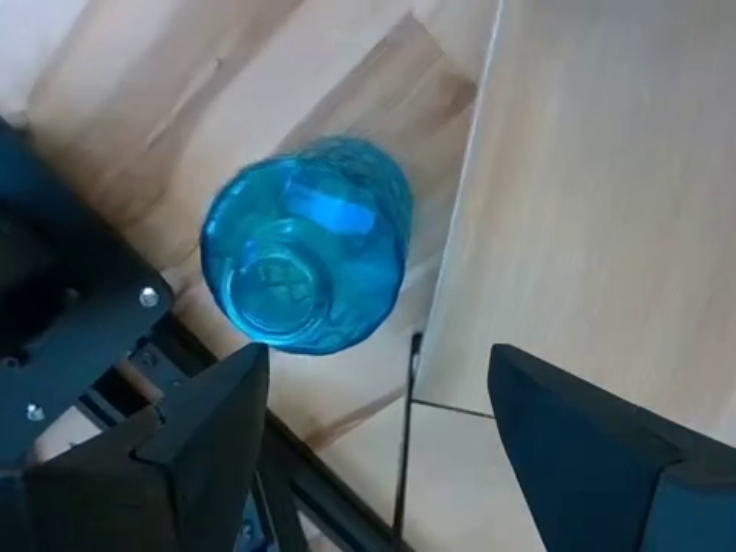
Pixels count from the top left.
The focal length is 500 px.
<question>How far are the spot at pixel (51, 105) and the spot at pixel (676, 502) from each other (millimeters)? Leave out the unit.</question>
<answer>272</answer>
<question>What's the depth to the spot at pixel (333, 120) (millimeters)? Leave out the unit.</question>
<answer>214</answer>
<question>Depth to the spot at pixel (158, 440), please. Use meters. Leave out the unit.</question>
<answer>0.061</answer>
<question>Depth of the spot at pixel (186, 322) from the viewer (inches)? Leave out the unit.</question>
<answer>10.2</answer>
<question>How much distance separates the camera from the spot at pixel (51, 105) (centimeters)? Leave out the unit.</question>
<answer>22.6</answer>
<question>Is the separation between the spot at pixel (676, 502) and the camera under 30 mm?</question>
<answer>No</answer>
